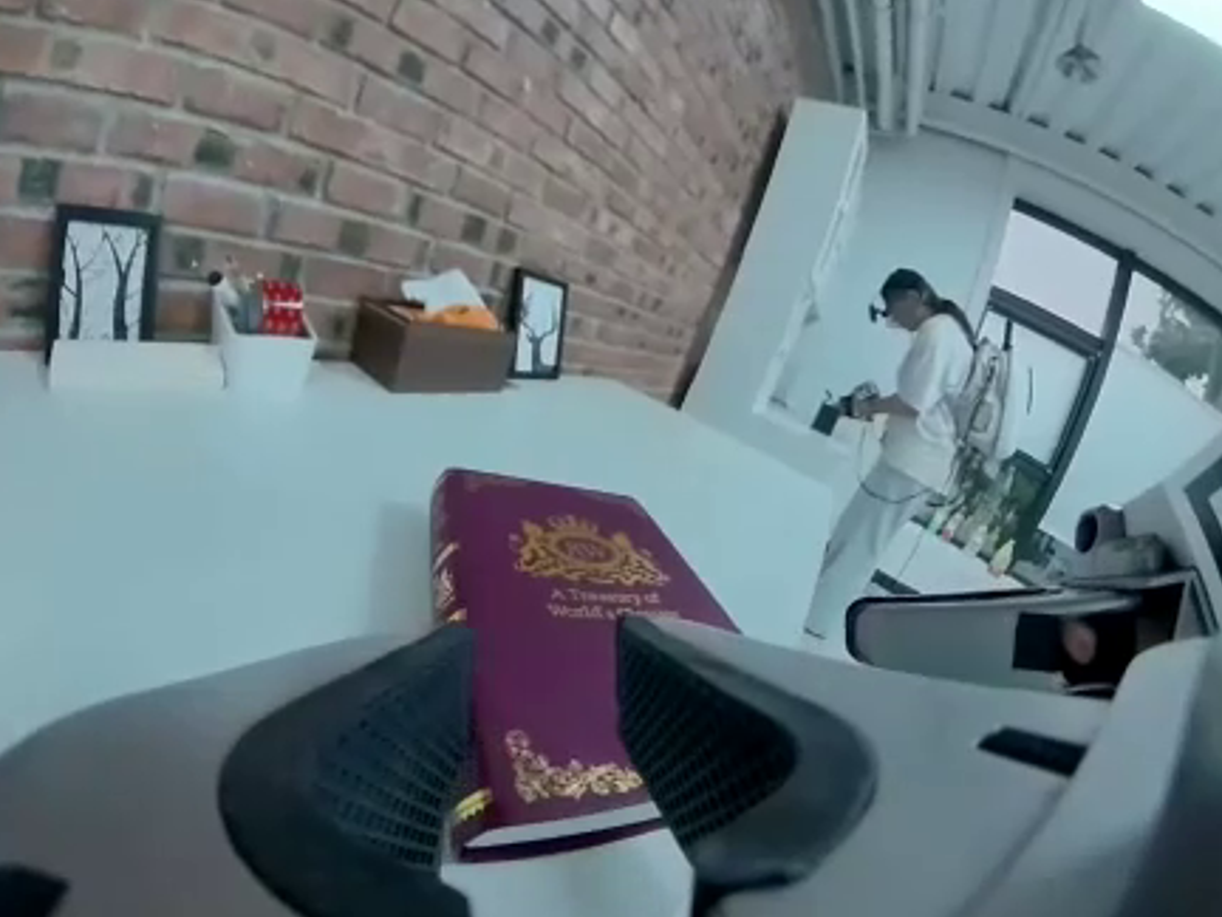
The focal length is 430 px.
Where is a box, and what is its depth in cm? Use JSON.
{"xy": [403, 355], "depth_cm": 48.3}
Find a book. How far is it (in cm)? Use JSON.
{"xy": [541, 564], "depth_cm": 22.2}
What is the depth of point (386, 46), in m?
0.40
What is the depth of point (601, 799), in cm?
11.3
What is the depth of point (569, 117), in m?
0.66
